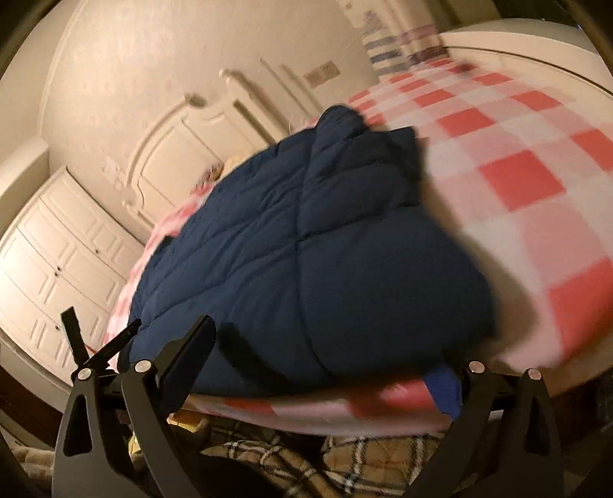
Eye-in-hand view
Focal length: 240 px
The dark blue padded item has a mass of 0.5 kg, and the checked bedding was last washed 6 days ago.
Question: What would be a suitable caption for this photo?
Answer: A navy padded item rests on a bed with red and white checked bedding in a bedroom.

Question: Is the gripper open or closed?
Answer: The gripper is open, with its black fingers spread wide apart.

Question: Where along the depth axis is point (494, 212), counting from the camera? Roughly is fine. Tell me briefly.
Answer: Looks like 0.11 m.

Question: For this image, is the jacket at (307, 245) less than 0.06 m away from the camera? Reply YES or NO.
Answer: NO

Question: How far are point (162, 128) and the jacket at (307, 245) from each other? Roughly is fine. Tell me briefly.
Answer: Best guess: 1.59 m.

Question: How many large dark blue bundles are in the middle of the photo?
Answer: One

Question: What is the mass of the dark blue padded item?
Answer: 0.5 kg

